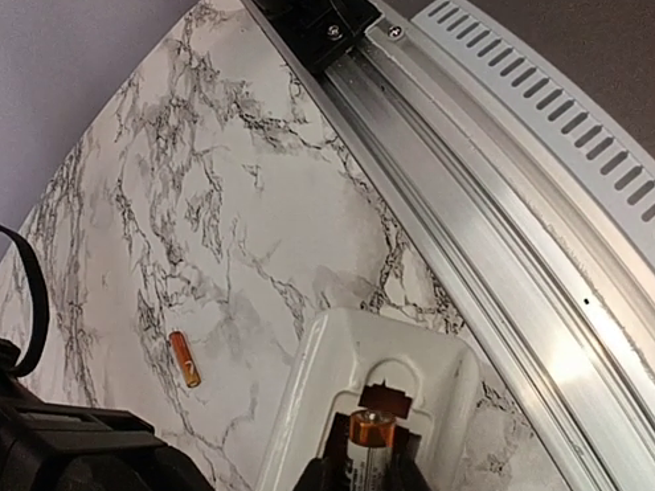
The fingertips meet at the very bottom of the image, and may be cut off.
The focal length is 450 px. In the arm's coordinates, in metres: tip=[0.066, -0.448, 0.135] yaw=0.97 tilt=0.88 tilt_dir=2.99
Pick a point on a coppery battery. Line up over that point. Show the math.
Coppery battery: at (371, 426)
Going straight down, the gripper lands at: (362, 477)
Error right in the image ≈ 0.007 m
Error up in the image ≈ 0.012 m
Image right, in the arm's axes = (cos(yaw), sin(yaw)) = (cos(0.97), sin(0.97)) = (0.565, 0.825)
Image up, in the arm's axes = (-sin(yaw), cos(yaw)) = (-0.825, 0.565)
Move = error right · image right + error up · image up = 0.007 · (0.565, 0.825) + 0.012 · (-0.825, 0.565) = (-0.006, 0.013) m
Target = tip + move = (0.066, -0.448) + (-0.006, 0.013) = (0.060, -0.435) m
Length of the move = √((-0.006)² + 0.013²) = 0.014 m
Lined up before the move (within 0.02 m)? 0.014 < 0.02, so yes
